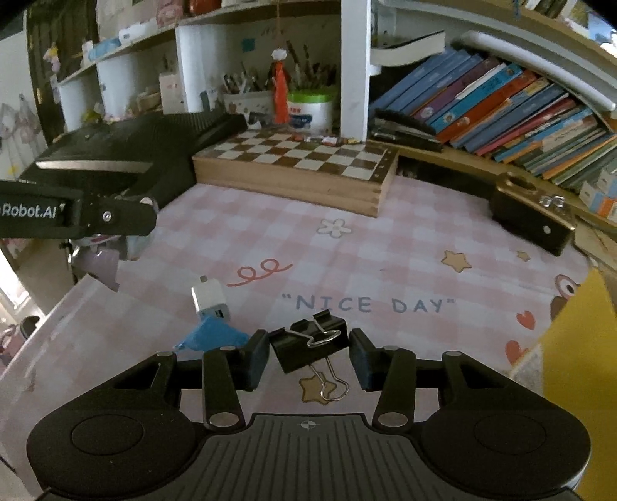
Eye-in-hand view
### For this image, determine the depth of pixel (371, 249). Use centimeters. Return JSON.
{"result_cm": 29.9}

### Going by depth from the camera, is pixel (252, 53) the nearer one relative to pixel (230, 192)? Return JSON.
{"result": false}

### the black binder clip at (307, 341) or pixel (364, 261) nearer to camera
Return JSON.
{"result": "black binder clip at (307, 341)"}

